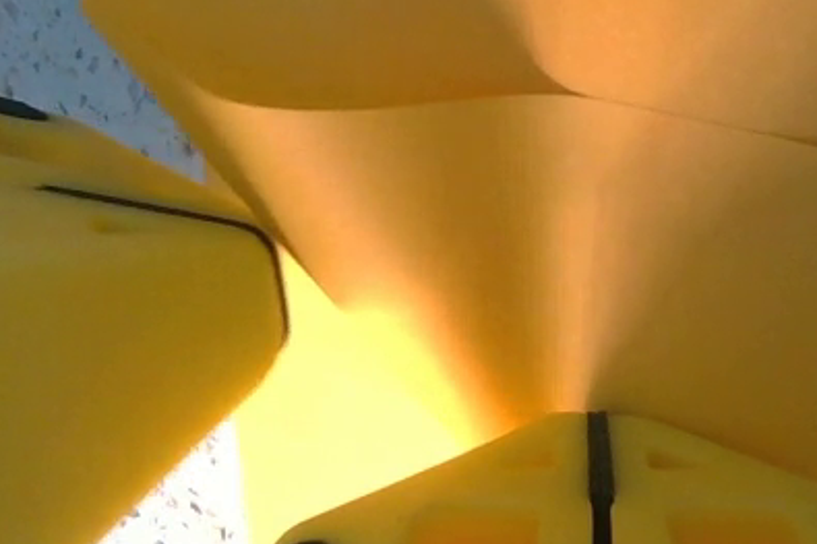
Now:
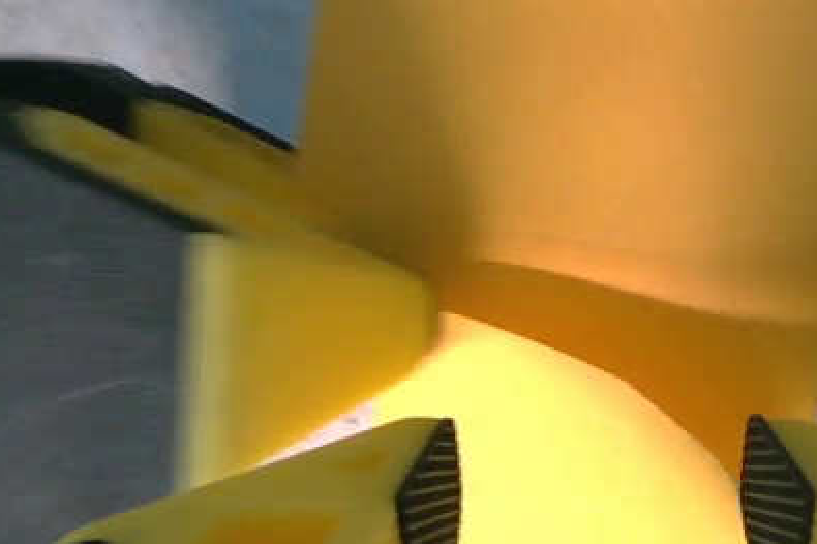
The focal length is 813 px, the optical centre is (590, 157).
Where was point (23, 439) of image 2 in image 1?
out of view
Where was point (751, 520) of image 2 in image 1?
on the gripper
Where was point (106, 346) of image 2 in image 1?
out of view
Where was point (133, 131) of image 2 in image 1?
out of view
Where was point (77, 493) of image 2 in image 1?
out of view
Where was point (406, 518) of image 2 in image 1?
on the gripper
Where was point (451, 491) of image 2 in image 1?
on the gripper
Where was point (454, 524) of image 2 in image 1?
on the gripper
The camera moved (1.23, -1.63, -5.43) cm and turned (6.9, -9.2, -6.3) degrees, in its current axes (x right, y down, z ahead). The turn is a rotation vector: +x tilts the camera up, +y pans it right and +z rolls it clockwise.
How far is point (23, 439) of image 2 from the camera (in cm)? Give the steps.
Same point in image 1: out of view, so can't triangulate
Estimated depth ≈ 9.8 cm
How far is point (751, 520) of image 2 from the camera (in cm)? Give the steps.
Same point in image 1: it moves with the camera, so can't triangulate
Estimated depth ≈ 9.0 cm
